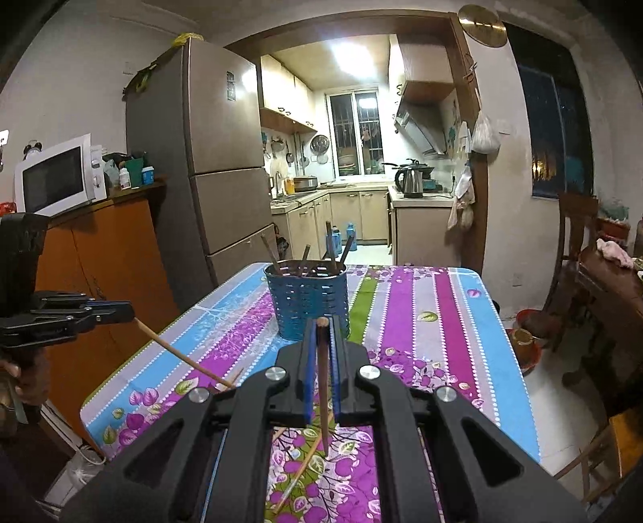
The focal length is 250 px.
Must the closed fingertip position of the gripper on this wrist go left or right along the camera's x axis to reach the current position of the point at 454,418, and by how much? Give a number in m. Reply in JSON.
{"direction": "right", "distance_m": 0.035}

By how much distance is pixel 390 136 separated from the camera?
3146mm

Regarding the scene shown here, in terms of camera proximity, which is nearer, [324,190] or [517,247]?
[517,247]

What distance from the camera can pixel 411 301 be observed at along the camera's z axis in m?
0.561

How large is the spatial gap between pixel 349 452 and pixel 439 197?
1884 mm

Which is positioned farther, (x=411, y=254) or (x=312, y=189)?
(x=312, y=189)

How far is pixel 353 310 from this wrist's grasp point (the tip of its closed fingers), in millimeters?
436

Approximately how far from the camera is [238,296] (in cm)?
67.6

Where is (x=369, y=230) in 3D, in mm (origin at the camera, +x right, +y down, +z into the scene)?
(626, -483, 3268)

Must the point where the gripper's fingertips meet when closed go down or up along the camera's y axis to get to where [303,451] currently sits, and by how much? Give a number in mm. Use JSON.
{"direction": "down", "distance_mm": 204}

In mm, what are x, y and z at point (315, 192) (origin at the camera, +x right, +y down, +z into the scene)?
(-98, -928, 3004)

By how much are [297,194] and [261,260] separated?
162.4 centimetres

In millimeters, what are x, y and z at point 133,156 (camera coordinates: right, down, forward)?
(-909, -525, 834)

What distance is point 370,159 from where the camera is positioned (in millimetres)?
3442

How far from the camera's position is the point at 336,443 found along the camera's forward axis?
10.27 inches

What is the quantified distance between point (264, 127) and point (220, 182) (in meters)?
1.929

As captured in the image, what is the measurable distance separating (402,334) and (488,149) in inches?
50.08

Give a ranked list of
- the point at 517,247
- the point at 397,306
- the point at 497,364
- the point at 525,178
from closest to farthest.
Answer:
the point at 497,364 → the point at 397,306 → the point at 525,178 → the point at 517,247

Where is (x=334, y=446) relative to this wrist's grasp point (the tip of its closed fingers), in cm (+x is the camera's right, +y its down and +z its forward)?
(1.4, 19.6, 12.7)

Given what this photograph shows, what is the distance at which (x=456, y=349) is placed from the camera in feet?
1.266

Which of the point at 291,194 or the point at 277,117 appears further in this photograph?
the point at 291,194

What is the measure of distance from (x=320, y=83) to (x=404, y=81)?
6.586 ft

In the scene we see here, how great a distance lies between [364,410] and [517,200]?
5.545 ft

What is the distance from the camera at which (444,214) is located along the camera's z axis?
1578mm

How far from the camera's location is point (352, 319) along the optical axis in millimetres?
523

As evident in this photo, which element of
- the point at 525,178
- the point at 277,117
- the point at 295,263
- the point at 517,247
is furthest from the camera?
the point at 277,117

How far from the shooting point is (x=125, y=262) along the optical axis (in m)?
0.788
